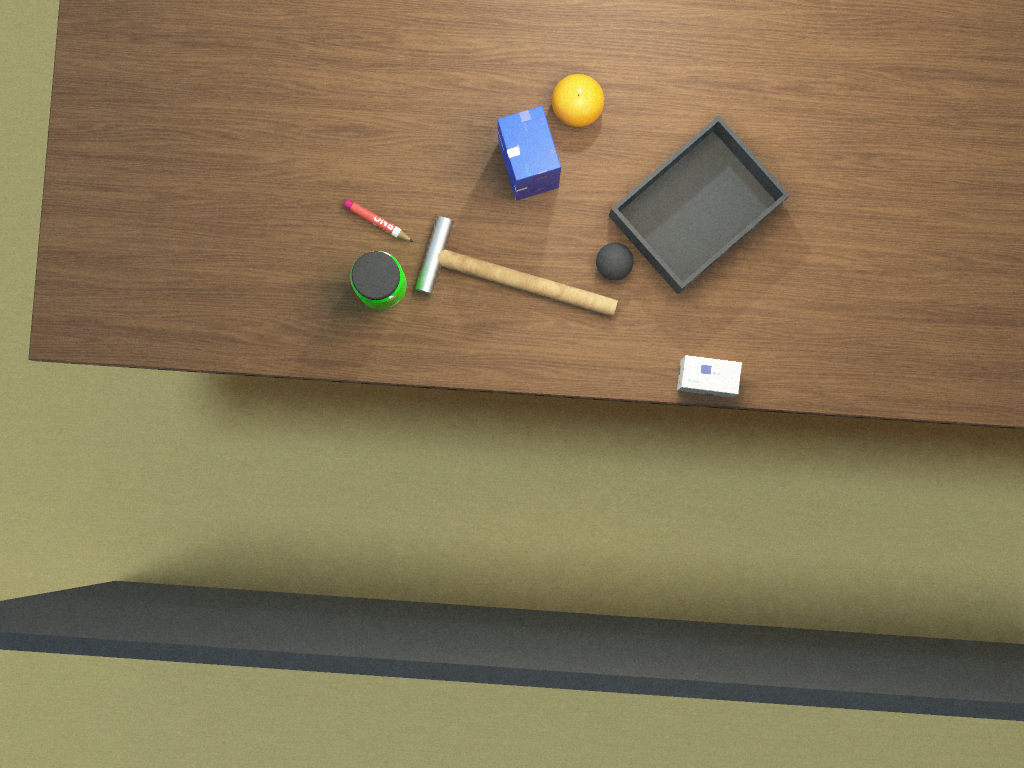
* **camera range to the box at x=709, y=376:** 2.60 m
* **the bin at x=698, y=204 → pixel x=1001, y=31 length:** 0.51 m
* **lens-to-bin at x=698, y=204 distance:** 2.69 m
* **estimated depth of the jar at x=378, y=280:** 2.57 m
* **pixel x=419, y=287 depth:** 2.67 m
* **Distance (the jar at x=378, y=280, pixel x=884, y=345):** 0.74 m
